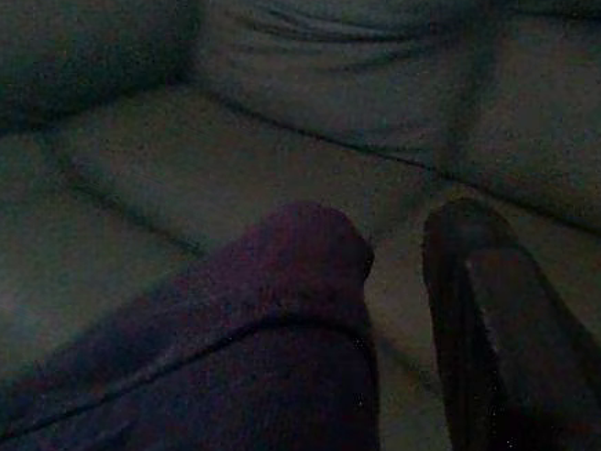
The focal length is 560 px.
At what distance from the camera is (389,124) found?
71.9 cm

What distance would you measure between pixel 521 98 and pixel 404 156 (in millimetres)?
163

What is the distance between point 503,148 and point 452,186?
0.266ft

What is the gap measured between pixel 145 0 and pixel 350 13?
0.350 m

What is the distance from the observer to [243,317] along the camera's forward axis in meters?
0.076

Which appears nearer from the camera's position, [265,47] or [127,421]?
[127,421]

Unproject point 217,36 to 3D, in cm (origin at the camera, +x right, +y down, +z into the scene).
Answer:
(-12.1, -27.6, 80.2)

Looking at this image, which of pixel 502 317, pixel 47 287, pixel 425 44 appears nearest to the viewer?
pixel 502 317

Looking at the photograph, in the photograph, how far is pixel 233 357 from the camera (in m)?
0.073

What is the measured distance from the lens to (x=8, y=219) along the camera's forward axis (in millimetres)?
637

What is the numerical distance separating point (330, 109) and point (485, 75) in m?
0.208

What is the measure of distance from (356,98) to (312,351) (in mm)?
686

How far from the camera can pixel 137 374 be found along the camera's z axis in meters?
0.075

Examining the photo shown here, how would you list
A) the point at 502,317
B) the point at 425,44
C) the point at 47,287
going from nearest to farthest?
the point at 502,317 < the point at 47,287 < the point at 425,44

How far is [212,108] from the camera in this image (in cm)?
82.8

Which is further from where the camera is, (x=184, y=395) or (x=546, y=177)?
(x=546, y=177)

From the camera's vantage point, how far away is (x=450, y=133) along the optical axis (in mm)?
701

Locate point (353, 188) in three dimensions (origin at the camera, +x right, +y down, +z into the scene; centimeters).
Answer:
(6.6, -4.7, 68.6)

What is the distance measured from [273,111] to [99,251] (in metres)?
0.313

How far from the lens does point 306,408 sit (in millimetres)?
67

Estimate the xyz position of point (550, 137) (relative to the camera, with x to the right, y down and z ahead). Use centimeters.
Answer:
(29.4, -10.3, 62.5)

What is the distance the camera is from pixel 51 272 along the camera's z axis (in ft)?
1.880

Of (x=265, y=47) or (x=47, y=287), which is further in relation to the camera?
(x=265, y=47)
